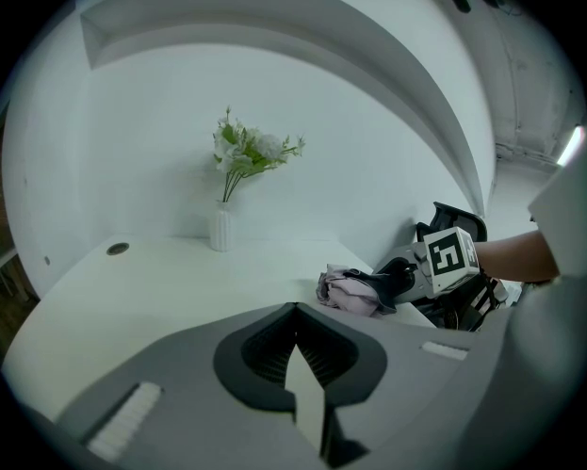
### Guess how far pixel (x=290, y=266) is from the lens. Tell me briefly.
It's about 34 cm away.

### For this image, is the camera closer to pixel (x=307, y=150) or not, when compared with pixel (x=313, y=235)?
yes

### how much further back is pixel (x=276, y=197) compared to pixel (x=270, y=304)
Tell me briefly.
About 18 cm further away.

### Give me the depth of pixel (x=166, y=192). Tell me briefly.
I'd estimate 30 cm.

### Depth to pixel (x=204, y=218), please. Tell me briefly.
The depth is 36 cm.

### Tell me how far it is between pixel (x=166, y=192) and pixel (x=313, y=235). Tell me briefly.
My estimate is 47 cm.

